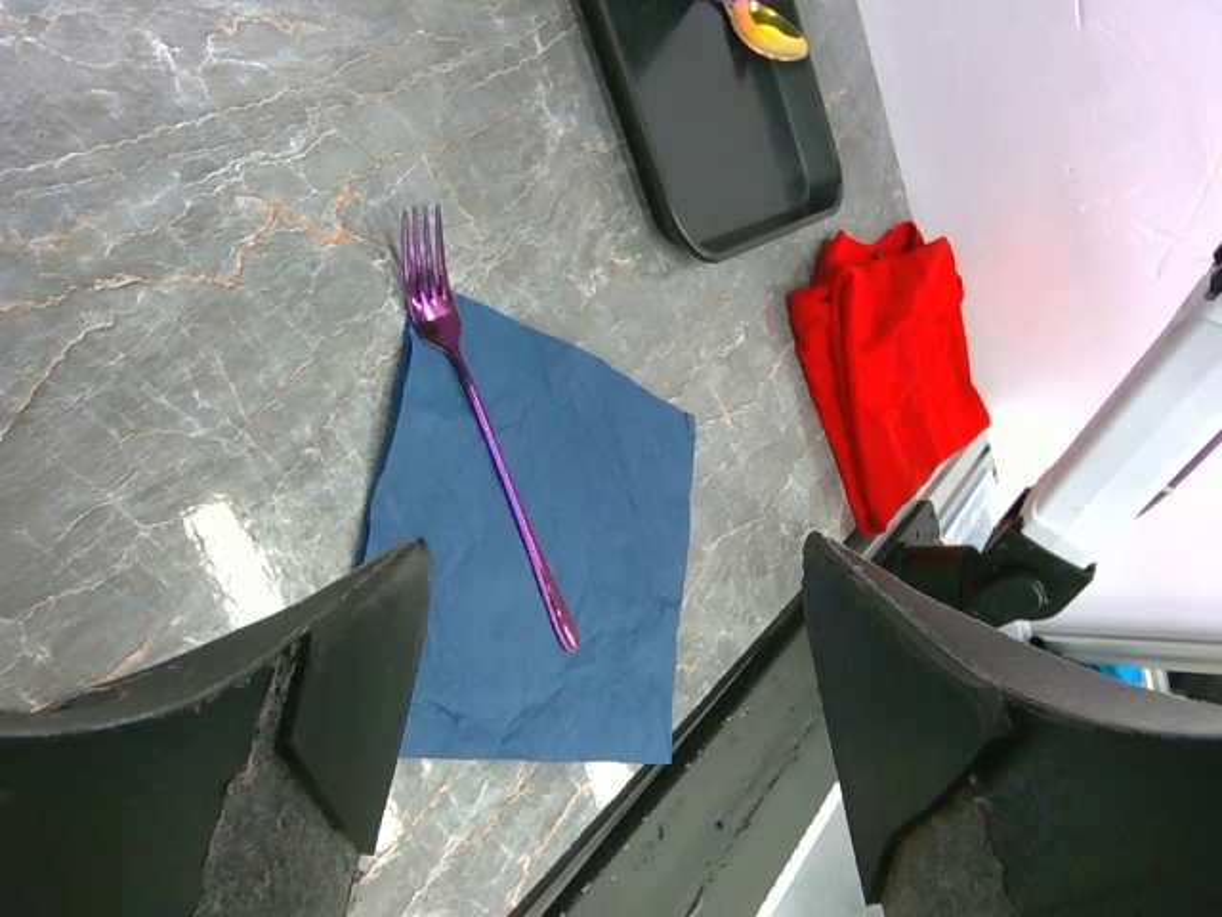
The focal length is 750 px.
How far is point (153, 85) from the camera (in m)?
0.258
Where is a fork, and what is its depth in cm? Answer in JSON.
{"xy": [434, 316], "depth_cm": 32.5}
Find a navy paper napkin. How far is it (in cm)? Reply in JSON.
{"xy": [600, 453], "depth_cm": 39.3}
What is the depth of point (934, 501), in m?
0.717
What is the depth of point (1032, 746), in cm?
6.5
